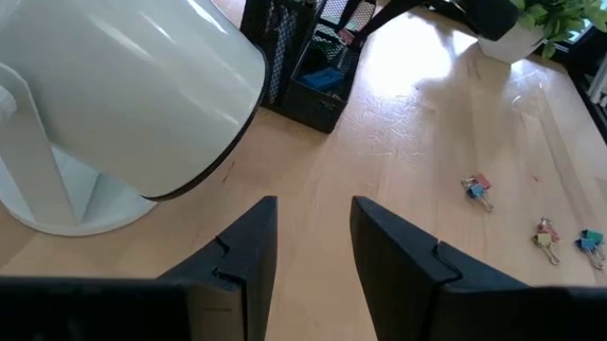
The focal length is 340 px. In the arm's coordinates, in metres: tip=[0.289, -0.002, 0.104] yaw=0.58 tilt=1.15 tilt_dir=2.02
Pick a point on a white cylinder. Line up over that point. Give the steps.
White cylinder: at (92, 66)
Where the gripper would land: (235, 328)
Error right in the picture ≈ -0.082 m
Error up in the picture ≈ 0.046 m
Picture right, in the arm's axes = (cos(yaw), sin(yaw)) = (cos(0.58), sin(0.58)) = (0.836, 0.548)
Picture up, in the arm's axes = (-sin(yaw), cos(yaw)) = (-0.548, 0.836)
Move = error right × picture right + error up × picture up = -0.082 × (0.836, 0.548) + 0.046 × (-0.548, 0.836) = (-0.094, -0.006) m
New position = tip + move = (0.289, -0.002) + (-0.094, -0.006) = (0.195, -0.008) m
Distance to move = √((-0.094)² + (-0.006)²) = 0.094 m
Already lined up (within 0.02 m)? 0.094 ≥ 0.02, so no
